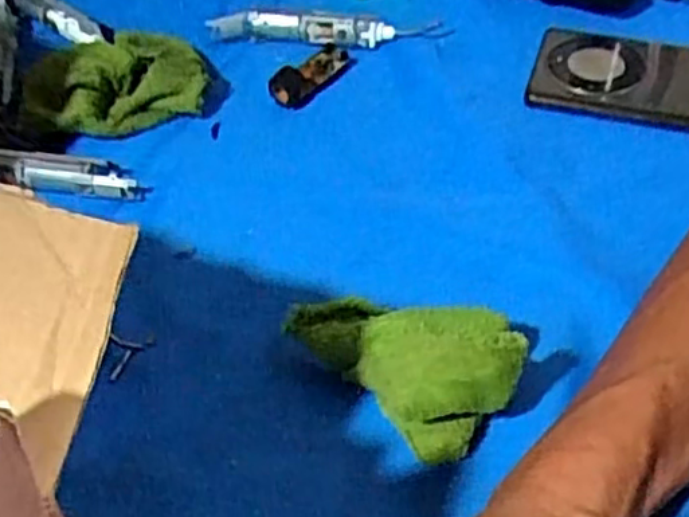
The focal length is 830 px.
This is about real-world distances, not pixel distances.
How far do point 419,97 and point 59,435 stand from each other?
0.34 m

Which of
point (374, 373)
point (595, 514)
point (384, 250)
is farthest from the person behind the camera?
point (384, 250)

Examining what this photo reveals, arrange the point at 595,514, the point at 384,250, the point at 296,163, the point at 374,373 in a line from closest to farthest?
the point at 595,514, the point at 374,373, the point at 384,250, the point at 296,163

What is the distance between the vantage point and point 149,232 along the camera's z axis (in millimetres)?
434

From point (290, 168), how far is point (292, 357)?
13.3 centimetres

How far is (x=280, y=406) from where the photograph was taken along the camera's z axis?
365 mm

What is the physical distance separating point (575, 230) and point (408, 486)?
0.17 meters

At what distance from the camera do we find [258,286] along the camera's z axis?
0.41m

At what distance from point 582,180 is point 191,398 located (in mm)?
236

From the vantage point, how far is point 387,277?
0.41 m

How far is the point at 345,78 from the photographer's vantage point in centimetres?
52.7

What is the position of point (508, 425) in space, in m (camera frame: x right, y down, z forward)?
(0.070, 0.072, 0.349)

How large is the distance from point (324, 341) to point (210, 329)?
2.47 inches

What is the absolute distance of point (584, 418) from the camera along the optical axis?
0.29m

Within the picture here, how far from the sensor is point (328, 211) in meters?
0.45

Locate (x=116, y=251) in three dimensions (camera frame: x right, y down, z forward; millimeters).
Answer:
(-66, -1, 242)

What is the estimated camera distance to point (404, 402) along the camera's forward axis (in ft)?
1.06

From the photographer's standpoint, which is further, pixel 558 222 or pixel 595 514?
pixel 558 222

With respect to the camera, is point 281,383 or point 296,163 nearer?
point 281,383

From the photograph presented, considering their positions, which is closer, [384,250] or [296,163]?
[384,250]

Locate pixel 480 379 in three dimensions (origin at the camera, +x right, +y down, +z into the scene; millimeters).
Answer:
(53, 48, 321)

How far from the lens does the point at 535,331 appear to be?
379 millimetres

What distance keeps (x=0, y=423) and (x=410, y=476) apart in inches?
8.25
